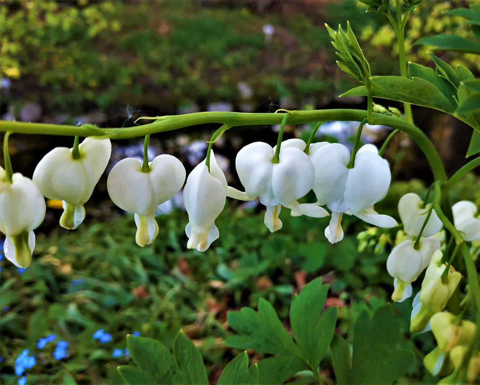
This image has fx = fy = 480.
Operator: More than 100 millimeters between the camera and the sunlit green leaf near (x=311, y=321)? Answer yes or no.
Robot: yes
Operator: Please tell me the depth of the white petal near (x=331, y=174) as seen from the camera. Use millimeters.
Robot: 129 millimeters.
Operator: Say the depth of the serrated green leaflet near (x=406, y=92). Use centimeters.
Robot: Roughly 12.6 centimeters from the viewpoint.
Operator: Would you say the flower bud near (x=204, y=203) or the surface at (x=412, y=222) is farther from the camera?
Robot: The surface at (x=412, y=222) is more distant.
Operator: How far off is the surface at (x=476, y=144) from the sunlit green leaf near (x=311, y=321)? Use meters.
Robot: Around 0.085 meters, point to point.
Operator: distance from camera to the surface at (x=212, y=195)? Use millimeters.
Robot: It's roughly 129 millimeters from the lens.
